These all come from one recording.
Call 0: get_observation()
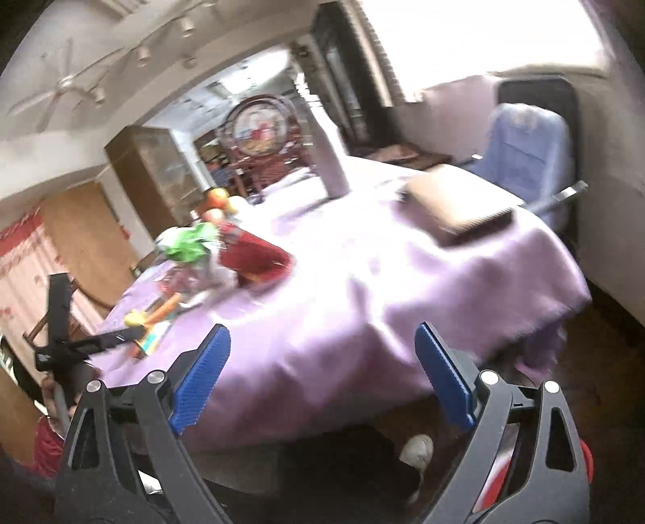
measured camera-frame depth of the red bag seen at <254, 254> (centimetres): 28.6
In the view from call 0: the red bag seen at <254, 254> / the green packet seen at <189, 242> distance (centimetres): 10.7
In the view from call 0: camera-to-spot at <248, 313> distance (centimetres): 26.2
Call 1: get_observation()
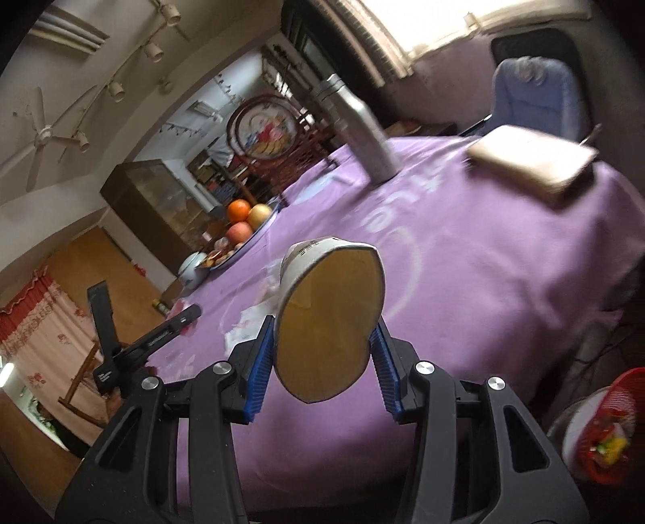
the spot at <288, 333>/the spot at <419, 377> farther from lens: spot at <288, 333>
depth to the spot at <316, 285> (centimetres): 9.9
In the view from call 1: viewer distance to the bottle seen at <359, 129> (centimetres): 37.7
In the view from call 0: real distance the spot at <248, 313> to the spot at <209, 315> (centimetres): 7.7
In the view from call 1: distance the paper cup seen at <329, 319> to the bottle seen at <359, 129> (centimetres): 37.3
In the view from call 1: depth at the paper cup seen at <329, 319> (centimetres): 10.3
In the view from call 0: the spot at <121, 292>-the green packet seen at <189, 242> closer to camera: green packet seen at <189, 242>
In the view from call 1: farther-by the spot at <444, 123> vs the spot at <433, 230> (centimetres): 97.1
